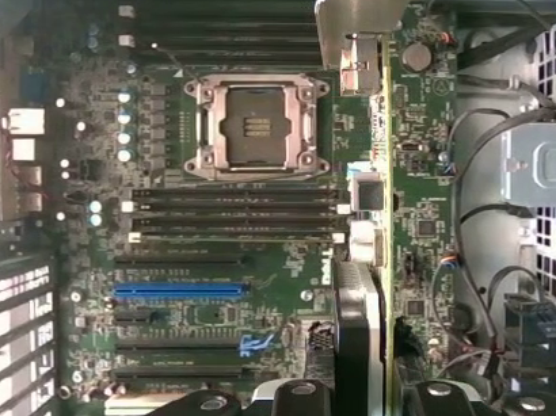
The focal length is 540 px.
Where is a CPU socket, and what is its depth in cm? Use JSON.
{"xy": [255, 128], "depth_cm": 37.9}
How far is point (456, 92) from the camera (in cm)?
38.6
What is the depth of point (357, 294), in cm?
14.3
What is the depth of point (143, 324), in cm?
38.0
